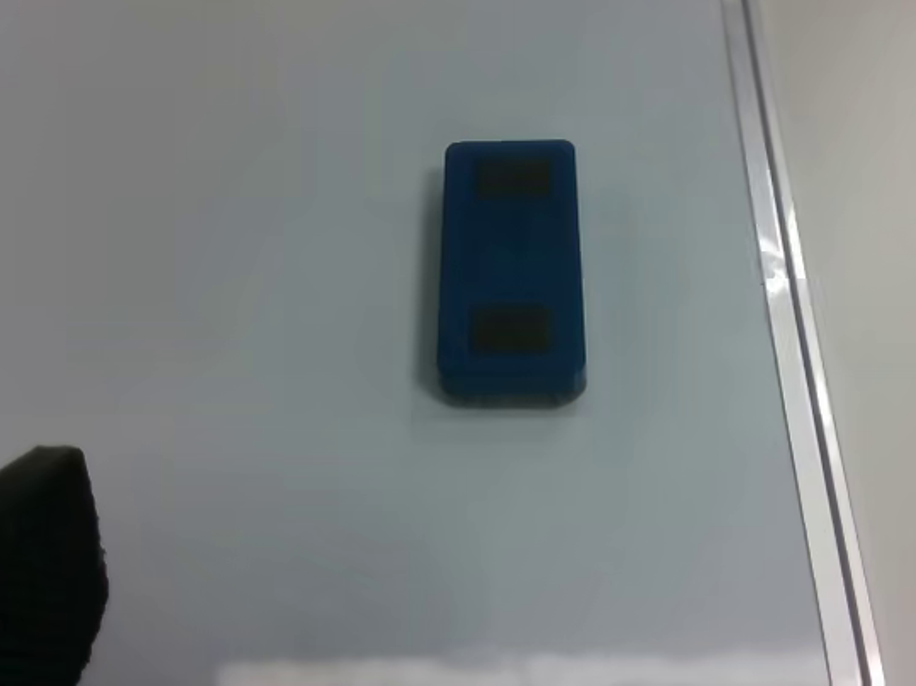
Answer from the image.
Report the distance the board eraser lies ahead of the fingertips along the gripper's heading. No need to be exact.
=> 256 mm
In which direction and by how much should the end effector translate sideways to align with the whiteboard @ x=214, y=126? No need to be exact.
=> 134 mm left
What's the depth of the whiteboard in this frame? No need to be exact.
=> 475 mm
